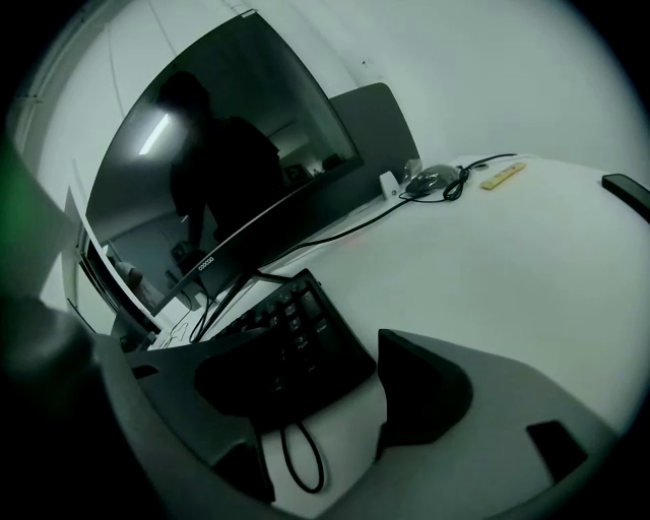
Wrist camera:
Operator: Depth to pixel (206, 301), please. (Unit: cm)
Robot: I'd say 38.1 centimetres.
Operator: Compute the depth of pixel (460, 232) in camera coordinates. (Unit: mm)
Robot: 146 millimetres from the camera.
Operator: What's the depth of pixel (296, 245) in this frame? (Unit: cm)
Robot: Looks like 36.3 centimetres.
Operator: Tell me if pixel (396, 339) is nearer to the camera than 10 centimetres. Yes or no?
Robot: Yes.
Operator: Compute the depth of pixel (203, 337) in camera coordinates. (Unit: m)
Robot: 0.253 metres from the camera.
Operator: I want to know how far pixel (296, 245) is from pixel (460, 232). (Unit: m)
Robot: It's about 0.317 metres.
